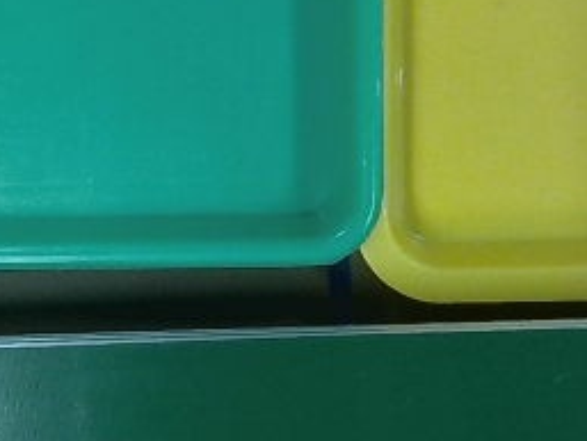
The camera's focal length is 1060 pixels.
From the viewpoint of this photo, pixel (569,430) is 0.41 meters away.
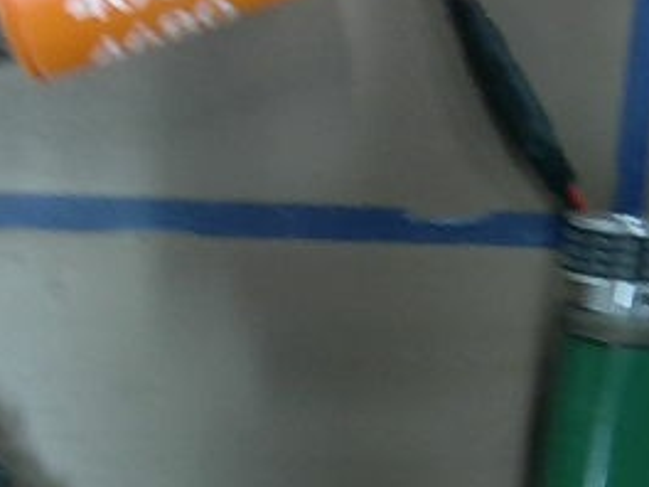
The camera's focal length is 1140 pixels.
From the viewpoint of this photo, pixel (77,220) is 0.30 meters away.
